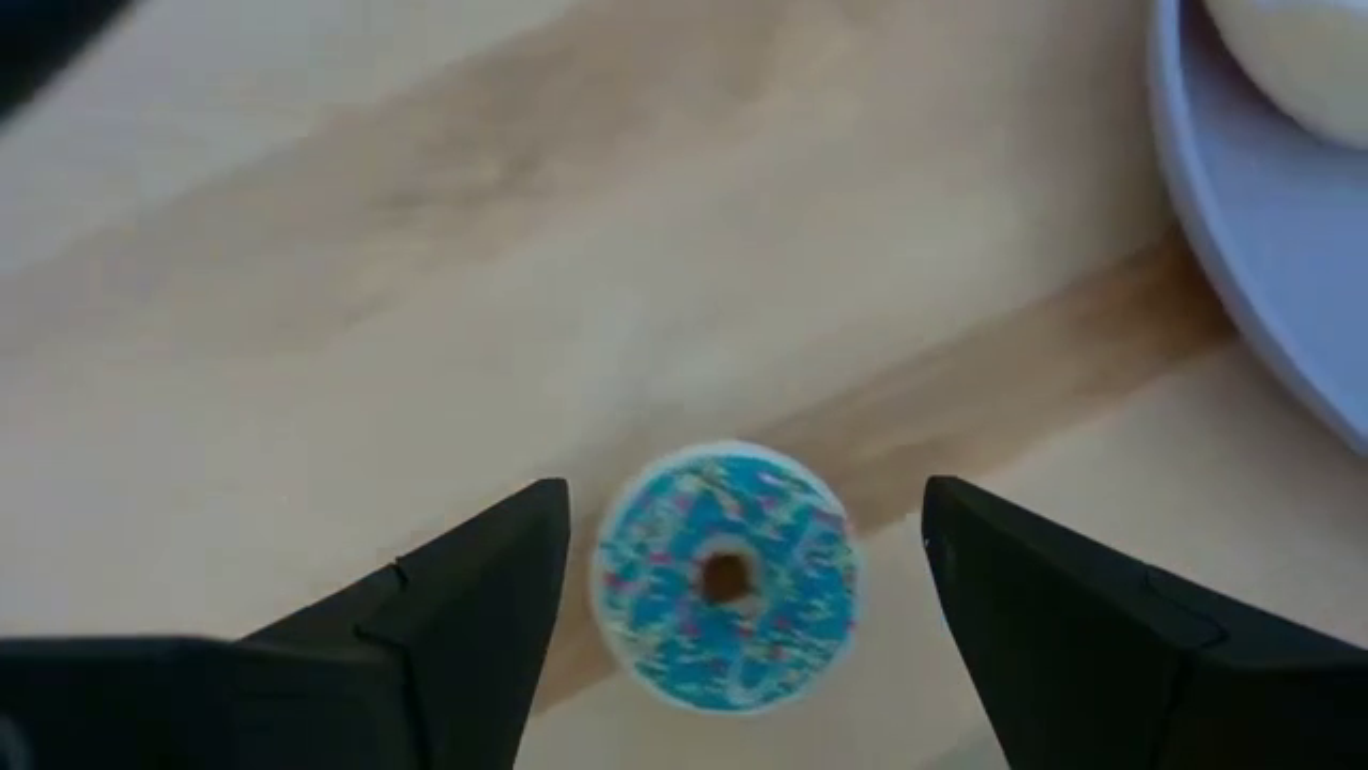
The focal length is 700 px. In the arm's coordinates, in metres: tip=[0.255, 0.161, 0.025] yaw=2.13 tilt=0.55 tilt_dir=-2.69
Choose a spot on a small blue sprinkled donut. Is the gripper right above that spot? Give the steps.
Small blue sprinkled donut: pixel (727, 578)
Spot straight below the gripper: (753, 513)
Gap right in the picture ≈ -0.005 m
Gap up in the picture ≈ -0.010 m
Picture right, in the arm's axes = (cos(yaw), sin(yaw)) = (cos(2.13), sin(2.13)) = (-0.531, 0.848)
Picture up, in the arm's axes = (-sin(yaw), cos(yaw)) = (-0.848, -0.531)
Move = gap right × picture right + gap up × picture up = -0.005 × (-0.531, 0.848) + (-0.010) × (-0.848, -0.531) = (0.011, 0.001) m
Target = tip + move = (0.255, 0.161) + (0.011, 0.001) = (0.266, 0.162) m
Length of the move = √(0.011² + 0.001²) = 0.011 m
Lined up (within 0.02 m)? 0.011 < 0.02, so yes
